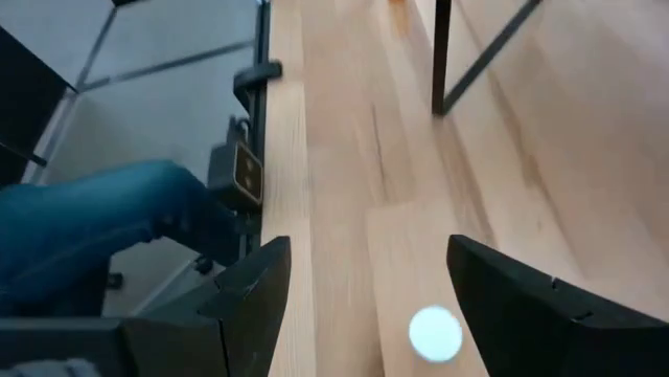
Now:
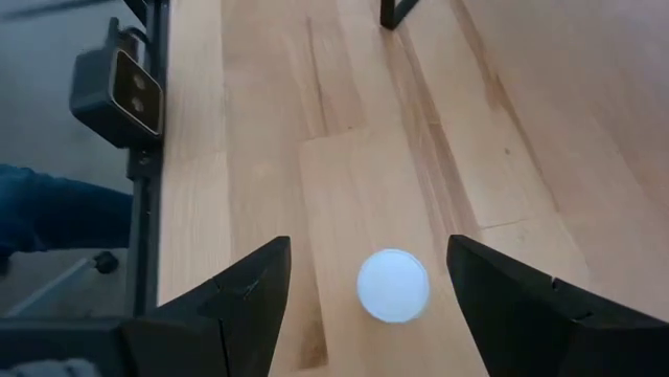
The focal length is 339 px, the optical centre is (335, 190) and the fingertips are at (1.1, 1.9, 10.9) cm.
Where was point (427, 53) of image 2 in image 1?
[471, 137]
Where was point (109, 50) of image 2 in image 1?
[231, 143]
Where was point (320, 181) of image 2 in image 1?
[382, 244]
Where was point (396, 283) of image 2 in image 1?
[437, 331]
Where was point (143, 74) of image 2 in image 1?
[252, 159]
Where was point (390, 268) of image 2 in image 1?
[434, 320]
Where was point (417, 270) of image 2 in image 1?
[453, 322]
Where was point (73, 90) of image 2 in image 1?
[208, 174]
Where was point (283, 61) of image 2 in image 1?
[353, 142]
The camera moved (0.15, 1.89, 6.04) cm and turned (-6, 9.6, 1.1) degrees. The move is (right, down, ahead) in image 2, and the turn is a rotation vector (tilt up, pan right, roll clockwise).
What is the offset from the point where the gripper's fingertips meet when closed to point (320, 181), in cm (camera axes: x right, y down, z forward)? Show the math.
Match in image 1: (382, 244)
Lens distortion: small
Without the rotation = (382, 244) rotated by (6, -9.6, -1.1) degrees = (325, 207)
Disparity in y = 207 − 181 = 26 px
Pixels from centre = 207 − 190 = 17 px
Depth = (focal length × move down − pixels from centre × move ahead) ÷ disparity = (339 × 1.89 − 17 × 6.04) ÷ 26 = (640.71 − 102.68) ÷ 26 = 538.03 ÷ 26 = 20.7 cm
Right of the camera = (x − centre x) × depth ÷ focal length = (320 − 335) × 20.7 ÷ 339 = -0.9 cm
Down from the camera = (y − centre y) × depth ÷ focal length = (181 − 190) × 20.7 ÷ 339 = -0.5 cm
Offset = (right, down, depth) − fingertips = (-0.9, -0.5, 20.7) − (1.1, 1.9, 10.9) = (-2.0, -2.4, 9.8) cm
Is that point where the fingertips would close? no
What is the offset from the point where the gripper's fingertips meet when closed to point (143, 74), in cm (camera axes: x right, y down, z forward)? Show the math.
Match in image 1: (252, 159)
Lens distortion: small
Without the rotation = (252, 159) rotated by (6, -9.6, -1.1) degrees = (186, 122)
Disparity in y = 122 − 74 = 48 px
Pixels from centre = 122 − 190 = -68 px
Depth = (focal length × move down − pixels from centre × move ahead) ÷ disparity = (339 × 1.89 − (-68) × 6.04) ÷ 48 = (640.71 − (-410.72)) ÷ 48 = 1051.43 ÷ 48 = 21.9 cm
Right of the camera ≈ -12.6 cm
Down from the camera ≈ -7.5 cm
Offset = (right, down, depth) − fingertips = (-12.6, -7.5, 21.9) − (1.1, 1.9, 10.9) = (-13.7, -9.4, 11.0) cm
Is that point where the fingertips would close? no
